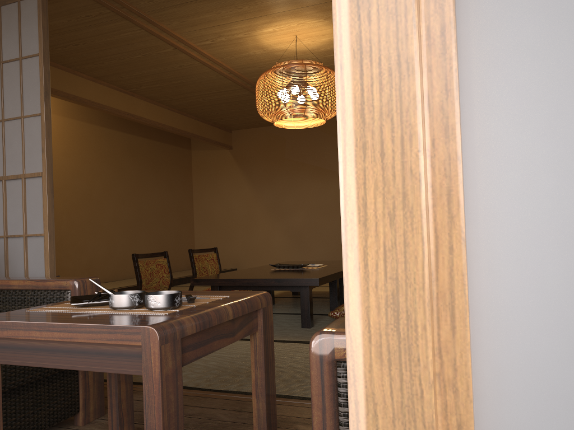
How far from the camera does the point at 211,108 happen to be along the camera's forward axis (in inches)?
281

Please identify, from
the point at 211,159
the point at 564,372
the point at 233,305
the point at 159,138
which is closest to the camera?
the point at 233,305

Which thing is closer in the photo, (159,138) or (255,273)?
(255,273)

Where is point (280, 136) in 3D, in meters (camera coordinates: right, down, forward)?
(-0.11, -1.49, 8.36)

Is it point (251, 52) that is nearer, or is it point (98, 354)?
point (98, 354)

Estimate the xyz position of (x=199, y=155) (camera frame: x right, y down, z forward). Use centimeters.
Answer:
(-158, -124, 893)

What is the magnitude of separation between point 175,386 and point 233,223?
775cm

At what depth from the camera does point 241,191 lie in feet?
28.3

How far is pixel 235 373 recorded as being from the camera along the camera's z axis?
238 cm

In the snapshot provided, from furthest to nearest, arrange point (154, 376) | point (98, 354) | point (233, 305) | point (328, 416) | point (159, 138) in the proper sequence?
1. point (159, 138)
2. point (233, 305)
3. point (98, 354)
4. point (154, 376)
5. point (328, 416)

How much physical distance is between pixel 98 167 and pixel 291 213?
310 cm

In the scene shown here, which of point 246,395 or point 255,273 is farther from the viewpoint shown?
point 255,273

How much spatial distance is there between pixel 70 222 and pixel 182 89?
2.18 meters

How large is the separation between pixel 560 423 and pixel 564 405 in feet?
0.40

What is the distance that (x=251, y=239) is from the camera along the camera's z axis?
28.0 ft

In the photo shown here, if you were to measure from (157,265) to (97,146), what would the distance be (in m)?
3.06

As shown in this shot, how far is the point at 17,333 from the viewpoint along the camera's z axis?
1052 mm

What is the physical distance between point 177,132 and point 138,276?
3458 millimetres

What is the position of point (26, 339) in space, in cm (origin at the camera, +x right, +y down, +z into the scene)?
(-55, 24, 104)

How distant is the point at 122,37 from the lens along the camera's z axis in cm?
450

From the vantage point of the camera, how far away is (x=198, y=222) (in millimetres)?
8936

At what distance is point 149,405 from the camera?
929mm

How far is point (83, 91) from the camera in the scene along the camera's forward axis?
5439mm
